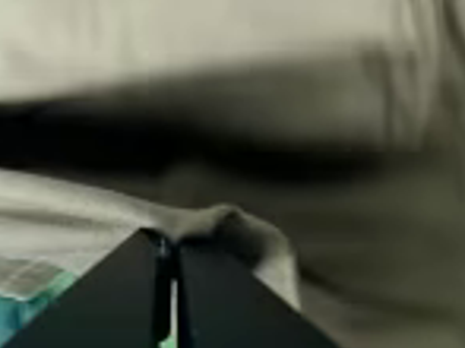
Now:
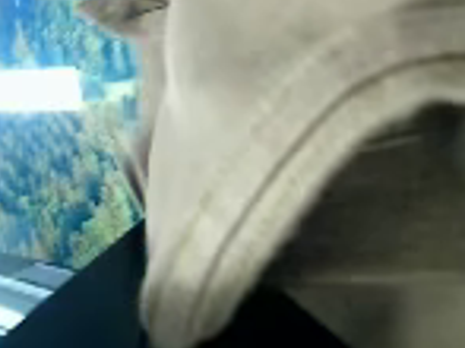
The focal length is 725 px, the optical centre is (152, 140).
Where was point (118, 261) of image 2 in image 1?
on the gripper
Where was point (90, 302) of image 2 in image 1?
on the gripper
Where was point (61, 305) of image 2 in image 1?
on the gripper
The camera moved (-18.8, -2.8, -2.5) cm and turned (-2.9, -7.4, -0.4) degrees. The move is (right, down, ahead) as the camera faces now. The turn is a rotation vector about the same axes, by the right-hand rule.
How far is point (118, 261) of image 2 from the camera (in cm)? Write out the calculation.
In image 1: it moves with the camera, so can't triangulate
Depth ≈ 13.6 cm
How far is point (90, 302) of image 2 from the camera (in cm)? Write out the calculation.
In image 1: it moves with the camera, so can't triangulate
Depth ≈ 11.7 cm
